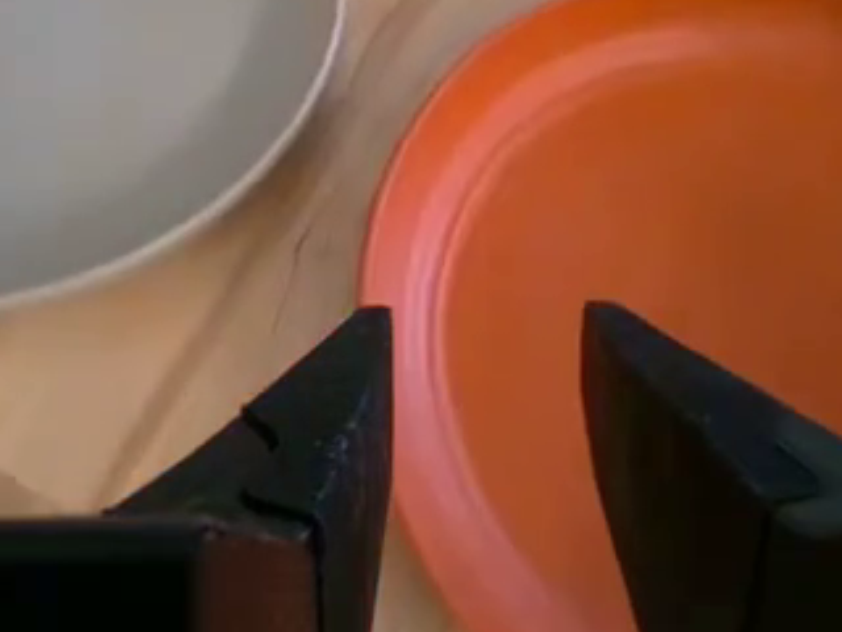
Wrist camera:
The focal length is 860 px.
Judging by eye, the orange-red plate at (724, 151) is 235 mm from the camera.
The arm's lateral step to align the jaws with the orange-red plate is 76 mm right.
